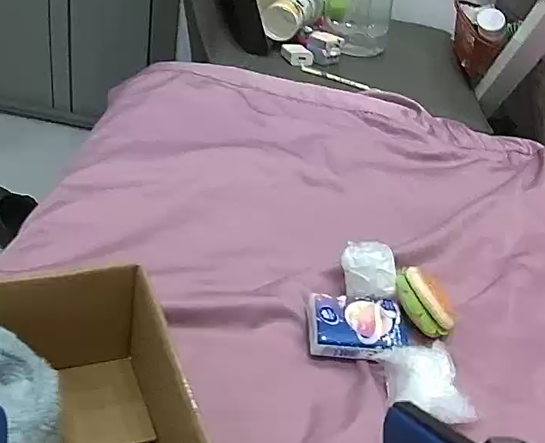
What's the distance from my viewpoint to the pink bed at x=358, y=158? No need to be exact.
0.62 m

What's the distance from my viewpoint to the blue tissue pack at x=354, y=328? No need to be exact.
0.43 m

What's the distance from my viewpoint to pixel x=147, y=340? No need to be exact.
0.34 m

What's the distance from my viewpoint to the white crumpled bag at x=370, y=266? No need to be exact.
0.45 m

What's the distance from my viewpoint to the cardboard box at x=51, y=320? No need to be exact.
0.34 m

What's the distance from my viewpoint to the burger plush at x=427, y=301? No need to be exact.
0.44 m

